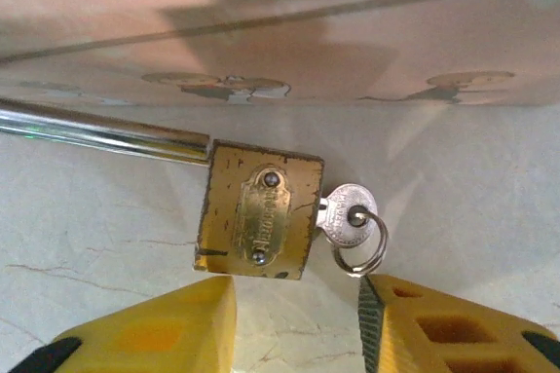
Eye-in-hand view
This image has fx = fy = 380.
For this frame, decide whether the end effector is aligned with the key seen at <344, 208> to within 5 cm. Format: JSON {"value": true}
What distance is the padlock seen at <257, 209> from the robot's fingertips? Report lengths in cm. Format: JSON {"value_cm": 2.6}
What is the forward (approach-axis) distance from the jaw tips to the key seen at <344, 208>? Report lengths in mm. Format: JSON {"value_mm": 11}
